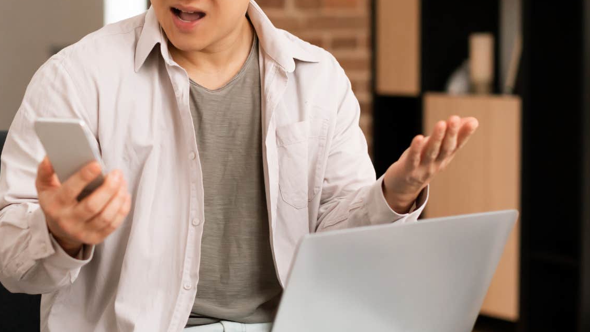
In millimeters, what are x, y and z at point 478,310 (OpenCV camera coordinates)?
(279, 220, 1669)

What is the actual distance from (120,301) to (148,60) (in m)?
0.40

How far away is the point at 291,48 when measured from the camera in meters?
1.87

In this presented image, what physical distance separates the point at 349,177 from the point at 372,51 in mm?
2691

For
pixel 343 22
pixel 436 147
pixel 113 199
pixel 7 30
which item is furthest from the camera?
pixel 7 30

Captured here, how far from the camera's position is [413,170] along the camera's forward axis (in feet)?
5.25

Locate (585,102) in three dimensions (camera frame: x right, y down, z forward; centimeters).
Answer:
(96, -21, 364)

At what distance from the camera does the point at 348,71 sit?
4.45m

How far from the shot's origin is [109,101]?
1.69 meters

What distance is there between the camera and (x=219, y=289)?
1.74m

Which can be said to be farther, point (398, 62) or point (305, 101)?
point (398, 62)

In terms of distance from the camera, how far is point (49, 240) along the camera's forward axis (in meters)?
1.40

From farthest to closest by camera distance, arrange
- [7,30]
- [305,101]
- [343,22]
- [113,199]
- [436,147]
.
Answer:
[7,30] → [343,22] → [305,101] → [436,147] → [113,199]

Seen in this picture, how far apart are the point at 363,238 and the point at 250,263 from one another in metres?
0.41

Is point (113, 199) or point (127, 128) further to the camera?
point (127, 128)

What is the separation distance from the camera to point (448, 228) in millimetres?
1490

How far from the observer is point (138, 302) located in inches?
64.0

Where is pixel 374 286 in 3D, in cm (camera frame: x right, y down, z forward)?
(11, 16, 147)

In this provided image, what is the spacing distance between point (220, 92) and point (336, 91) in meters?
0.23

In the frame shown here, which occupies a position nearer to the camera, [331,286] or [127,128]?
[331,286]

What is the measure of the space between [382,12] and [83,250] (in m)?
3.15

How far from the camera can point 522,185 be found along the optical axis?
3922mm

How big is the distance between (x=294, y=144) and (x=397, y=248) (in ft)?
1.37
